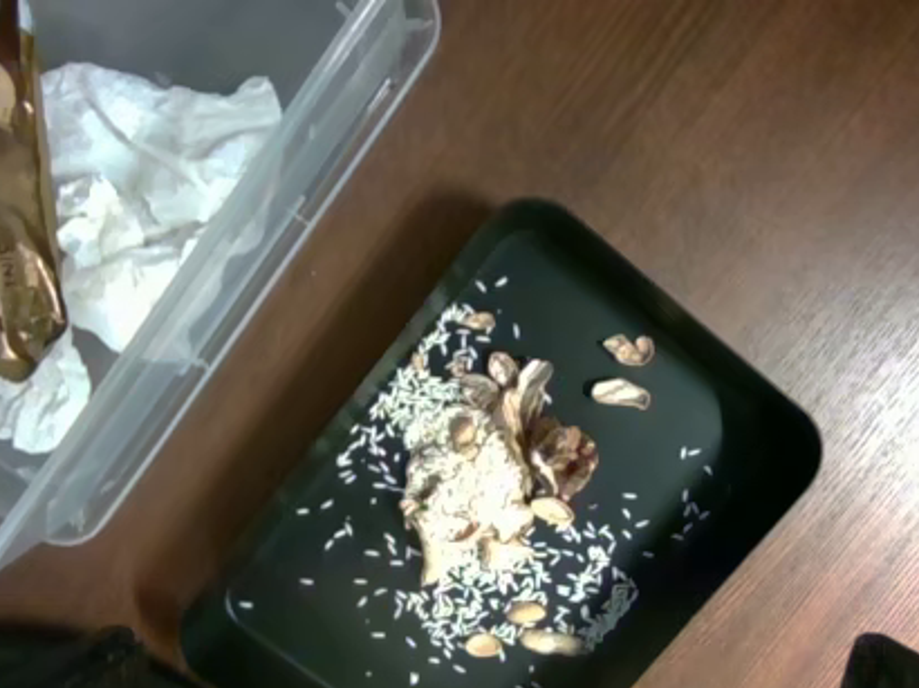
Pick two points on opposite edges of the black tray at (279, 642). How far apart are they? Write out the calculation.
Physical size ≈ 19.7 cm
Opposite edges: (342, 411), (656, 653)
Size in the image = √((656 - 342)² + (653 - 411)²) = 396 px
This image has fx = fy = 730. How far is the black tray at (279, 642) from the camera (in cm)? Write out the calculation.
Depth = focal length · physical size / size in the image = 730 · 19.7 / 396 = 36.3 cm
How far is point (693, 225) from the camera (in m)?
0.35
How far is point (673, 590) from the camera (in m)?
0.37
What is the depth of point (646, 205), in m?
0.35
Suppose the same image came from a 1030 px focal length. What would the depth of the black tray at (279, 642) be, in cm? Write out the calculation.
Depth = focal length · physical size / size in the image = 1030 · 19.7 / 396 = 51.2 cm
